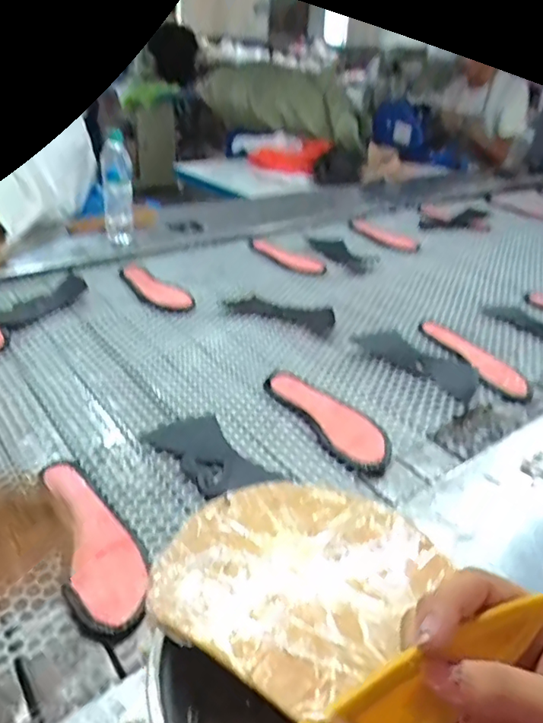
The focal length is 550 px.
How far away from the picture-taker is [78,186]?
1.39 metres

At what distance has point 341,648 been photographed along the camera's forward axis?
37.7cm

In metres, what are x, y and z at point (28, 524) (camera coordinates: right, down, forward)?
(-0.102, 0.069, 0.230)

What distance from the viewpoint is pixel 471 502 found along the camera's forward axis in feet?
1.97

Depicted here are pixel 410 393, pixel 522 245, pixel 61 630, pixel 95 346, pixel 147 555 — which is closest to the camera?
pixel 61 630

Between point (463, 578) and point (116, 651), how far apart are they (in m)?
0.35

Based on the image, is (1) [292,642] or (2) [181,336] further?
(2) [181,336]

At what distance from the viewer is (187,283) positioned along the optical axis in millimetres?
1092

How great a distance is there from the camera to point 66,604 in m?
0.49

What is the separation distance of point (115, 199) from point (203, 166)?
0.90 metres

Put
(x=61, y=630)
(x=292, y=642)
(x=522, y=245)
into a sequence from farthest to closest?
(x=522, y=245)
(x=61, y=630)
(x=292, y=642)

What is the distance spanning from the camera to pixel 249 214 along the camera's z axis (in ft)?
5.79

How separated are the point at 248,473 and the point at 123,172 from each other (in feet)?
2.51

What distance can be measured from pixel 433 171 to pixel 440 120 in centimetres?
27.0

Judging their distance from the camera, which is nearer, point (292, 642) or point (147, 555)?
point (292, 642)

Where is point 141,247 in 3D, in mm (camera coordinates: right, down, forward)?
(-288, -254, 1222)

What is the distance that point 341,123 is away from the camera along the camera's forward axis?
2.17 m

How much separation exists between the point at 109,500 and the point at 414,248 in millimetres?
981

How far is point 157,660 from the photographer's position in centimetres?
37.1

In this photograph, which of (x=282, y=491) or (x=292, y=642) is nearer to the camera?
(x=292, y=642)

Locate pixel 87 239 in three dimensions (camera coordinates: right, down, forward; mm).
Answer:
(-407, -271, 1213)

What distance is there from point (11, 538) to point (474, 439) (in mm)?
631

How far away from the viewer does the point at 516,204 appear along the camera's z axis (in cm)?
201.8
